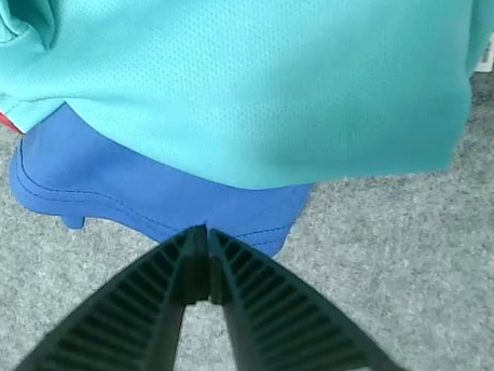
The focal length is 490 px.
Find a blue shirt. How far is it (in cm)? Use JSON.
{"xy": [132, 181], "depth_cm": 19.3}
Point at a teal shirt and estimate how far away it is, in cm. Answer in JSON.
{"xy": [249, 36], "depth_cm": 14.0}
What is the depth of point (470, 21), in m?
0.142
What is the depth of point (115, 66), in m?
0.153
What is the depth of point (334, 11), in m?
0.135
